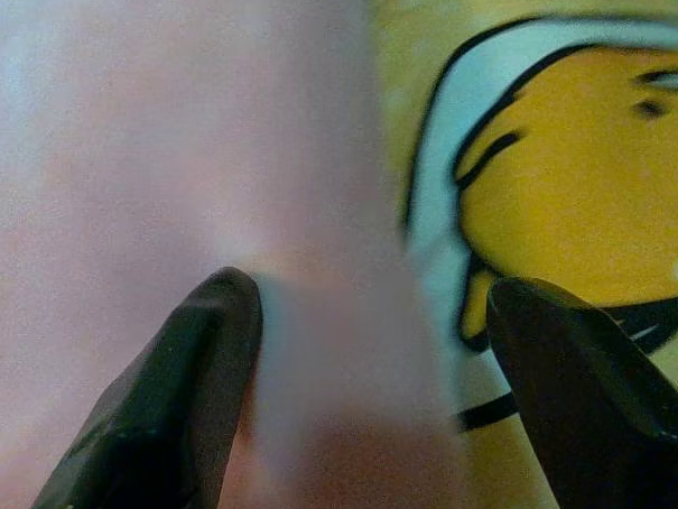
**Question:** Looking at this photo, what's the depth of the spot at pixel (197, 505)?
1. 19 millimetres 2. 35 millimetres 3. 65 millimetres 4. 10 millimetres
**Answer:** 3. 65 millimetres

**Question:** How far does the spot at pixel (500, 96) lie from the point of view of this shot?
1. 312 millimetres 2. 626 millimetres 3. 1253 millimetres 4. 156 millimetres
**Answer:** 4. 156 millimetres

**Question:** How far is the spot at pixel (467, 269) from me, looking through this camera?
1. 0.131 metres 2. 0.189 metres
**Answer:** 1. 0.131 metres

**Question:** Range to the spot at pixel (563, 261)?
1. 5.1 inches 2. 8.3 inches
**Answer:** 1. 5.1 inches

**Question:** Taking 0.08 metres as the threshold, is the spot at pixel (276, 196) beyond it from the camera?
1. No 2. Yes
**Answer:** 2. Yes

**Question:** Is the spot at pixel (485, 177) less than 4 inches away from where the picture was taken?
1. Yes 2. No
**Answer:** 2. No

